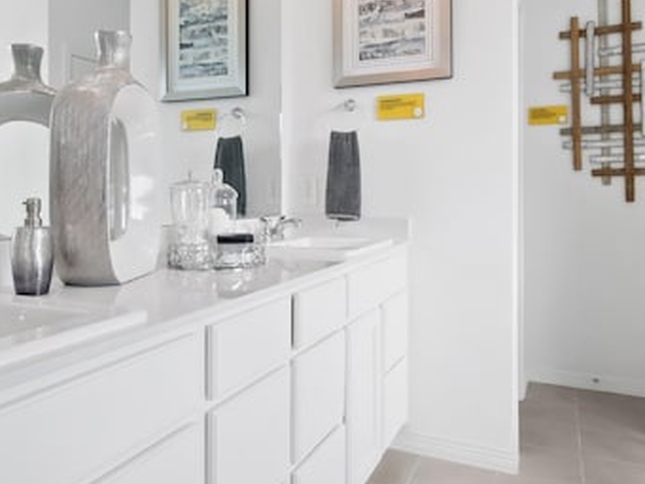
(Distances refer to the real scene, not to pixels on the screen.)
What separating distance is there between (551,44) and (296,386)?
278 centimetres

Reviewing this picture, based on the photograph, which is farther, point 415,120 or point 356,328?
point 415,120

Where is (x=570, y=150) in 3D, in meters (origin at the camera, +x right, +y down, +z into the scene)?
(1.46, -0.56, 3.27)

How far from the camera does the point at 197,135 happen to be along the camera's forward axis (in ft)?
6.16

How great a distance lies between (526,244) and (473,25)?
1.63 m

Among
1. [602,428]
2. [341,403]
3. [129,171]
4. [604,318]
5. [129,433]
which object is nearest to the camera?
[129,433]

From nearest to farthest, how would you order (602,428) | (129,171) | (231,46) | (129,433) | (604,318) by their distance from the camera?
(129,433) → (129,171) → (231,46) → (602,428) → (604,318)

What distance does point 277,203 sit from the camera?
238 centimetres

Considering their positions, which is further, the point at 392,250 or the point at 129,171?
the point at 392,250

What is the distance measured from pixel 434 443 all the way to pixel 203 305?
5.62 feet

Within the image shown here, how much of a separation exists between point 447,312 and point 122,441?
5.73 ft

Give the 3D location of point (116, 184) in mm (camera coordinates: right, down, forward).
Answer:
(-473, -135, 1227)

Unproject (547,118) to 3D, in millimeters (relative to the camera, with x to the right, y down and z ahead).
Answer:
(1341, -754, 3288)

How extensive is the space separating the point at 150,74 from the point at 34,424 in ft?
3.96

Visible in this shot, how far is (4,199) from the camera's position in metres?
1.21

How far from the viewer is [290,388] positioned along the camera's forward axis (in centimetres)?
139

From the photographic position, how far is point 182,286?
4.13 ft

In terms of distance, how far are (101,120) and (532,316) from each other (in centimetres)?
297

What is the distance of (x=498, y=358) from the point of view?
2328mm

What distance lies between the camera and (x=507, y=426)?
2.34 meters

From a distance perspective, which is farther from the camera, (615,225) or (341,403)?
(615,225)

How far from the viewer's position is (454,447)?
95.1 inches

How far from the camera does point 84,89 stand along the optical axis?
1.18m
